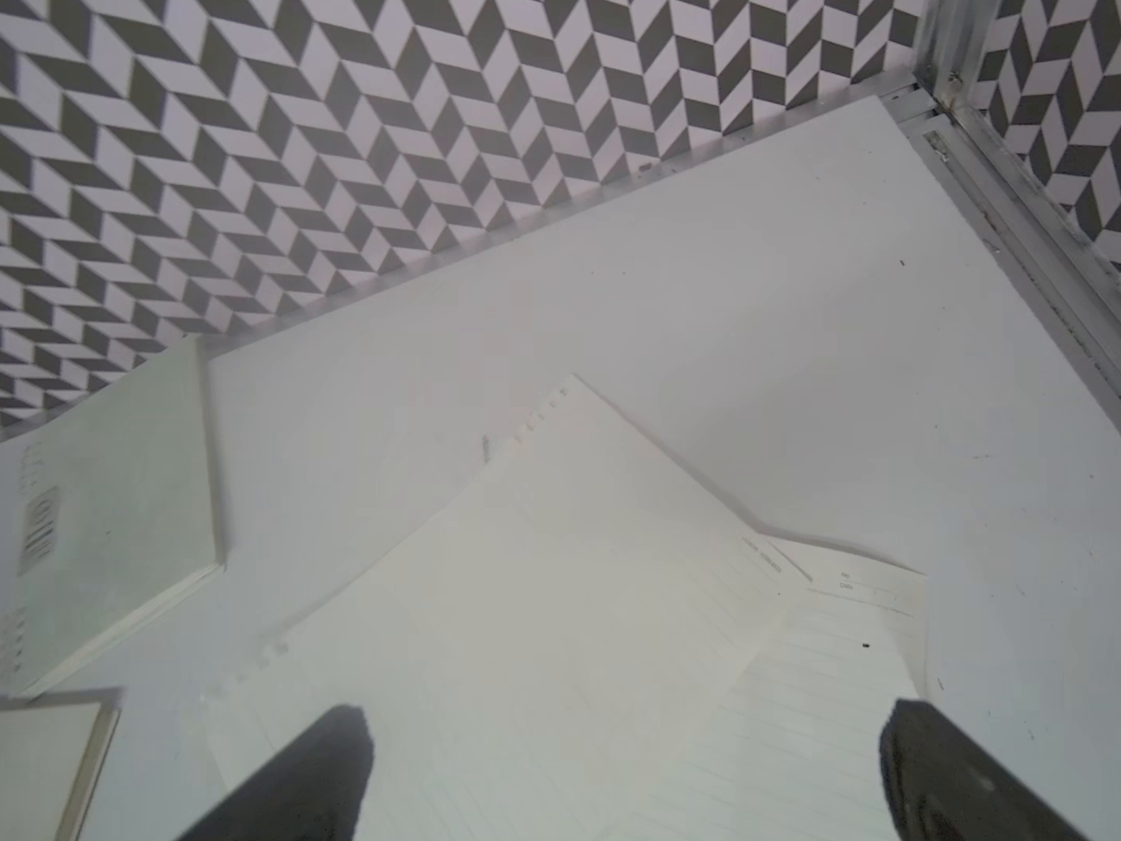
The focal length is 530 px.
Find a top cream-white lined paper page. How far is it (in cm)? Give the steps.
Location: (540, 642)
Opposite edges: (379, 562), (646, 790)
Span in the image = √((646 − 379)² + (790 − 562)²) = 351 px
Real span ≈ 17.1 cm
Distance = focal length × real span ÷ span in the image = 530 × 17.1 ÷ 351 = 25.8 cm
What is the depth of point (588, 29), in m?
0.34
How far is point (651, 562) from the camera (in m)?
0.26
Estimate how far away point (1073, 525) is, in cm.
23.0
